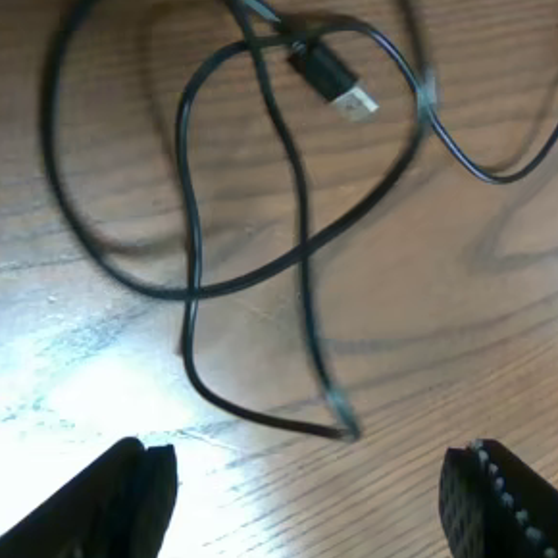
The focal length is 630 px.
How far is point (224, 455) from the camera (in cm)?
23.7
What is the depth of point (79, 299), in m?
0.205
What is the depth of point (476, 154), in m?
0.271
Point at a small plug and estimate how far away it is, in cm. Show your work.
Location: (316, 62)
Endpoints: (298, 44), (370, 116)
Size in pixels = √((370 − 298)² + (116 − 44)²) = 102 px
Physical size ≈ 3.9 cm
Distance = focal length × physical size ÷ size in pixels = 630 × 3.9 ÷ 102 = 24.1 cm
